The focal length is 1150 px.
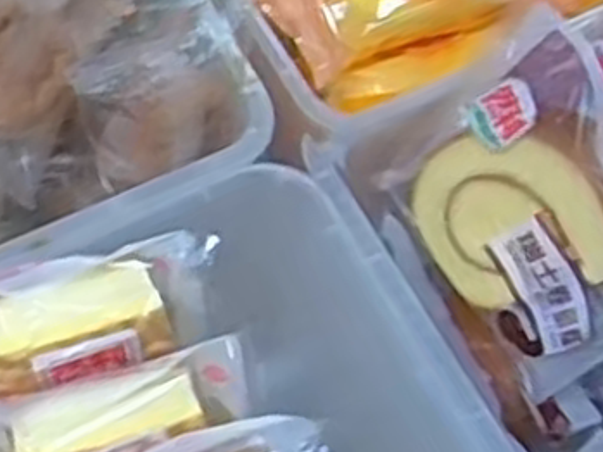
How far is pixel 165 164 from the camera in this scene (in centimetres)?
46.5

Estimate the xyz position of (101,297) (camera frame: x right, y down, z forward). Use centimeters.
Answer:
(-7.7, 2.7, 43.8)

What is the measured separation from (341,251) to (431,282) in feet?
0.15

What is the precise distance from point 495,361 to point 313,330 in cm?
7.8

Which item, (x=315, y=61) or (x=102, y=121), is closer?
(x=102, y=121)

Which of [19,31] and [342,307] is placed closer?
[19,31]

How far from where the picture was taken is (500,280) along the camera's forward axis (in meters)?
0.45

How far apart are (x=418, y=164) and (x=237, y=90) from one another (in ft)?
0.27

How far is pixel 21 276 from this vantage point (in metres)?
0.43

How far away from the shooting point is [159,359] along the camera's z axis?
0.43m

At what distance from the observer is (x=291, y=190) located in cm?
47.0

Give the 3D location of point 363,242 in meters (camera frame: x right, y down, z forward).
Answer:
(0.024, 0.007, 0.457)

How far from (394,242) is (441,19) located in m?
0.10

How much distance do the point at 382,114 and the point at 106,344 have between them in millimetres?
154

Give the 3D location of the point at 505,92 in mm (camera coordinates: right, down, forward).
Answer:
(75, -49, 438)

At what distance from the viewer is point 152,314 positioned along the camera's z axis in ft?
1.42

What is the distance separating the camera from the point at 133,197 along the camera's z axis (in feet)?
1.51

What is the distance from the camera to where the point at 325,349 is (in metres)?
0.50

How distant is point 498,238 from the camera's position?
0.45 m

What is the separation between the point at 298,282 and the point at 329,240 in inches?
1.37
